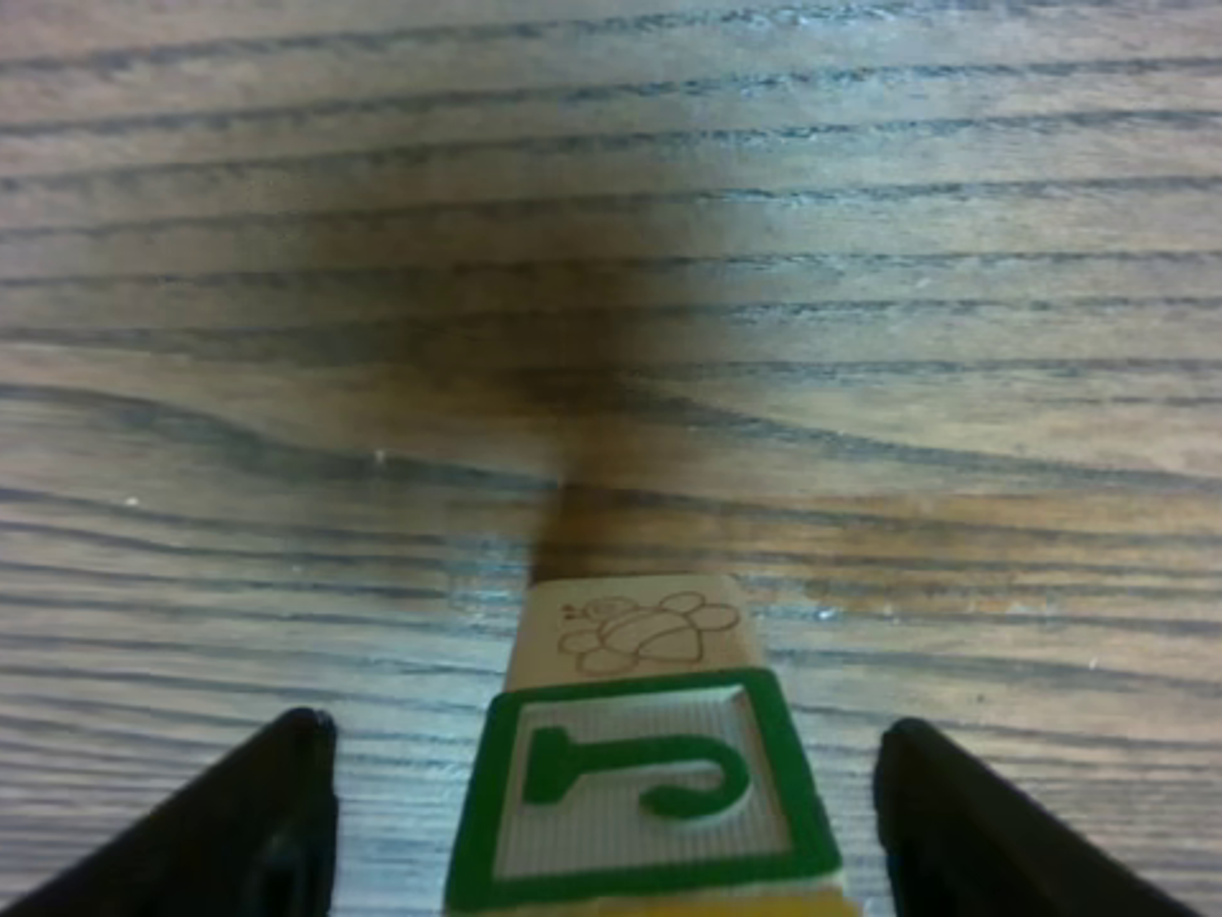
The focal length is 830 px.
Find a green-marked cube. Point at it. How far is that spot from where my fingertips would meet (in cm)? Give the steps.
Where the fingertips would meet: pixel (629, 757), depth: about 9.5 cm
Green-marked cube: pixel (642, 780), depth: about 7.2 cm
Forward = object depth - fingertip depth = 7.2 - 9.5 = -2.3 cm
Right of the fingertips: about 0.1 cm
Down from the fingertips: about -0.6 cm
Straight-line distance = sqrt(forward^2 + right^2 + down^2) = sqrt((-2.3)^2 + 0.1^2 + (-0.6)^2) = 2.4 cm
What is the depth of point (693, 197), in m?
0.103
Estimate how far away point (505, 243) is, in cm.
10.4
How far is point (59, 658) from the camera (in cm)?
11.7
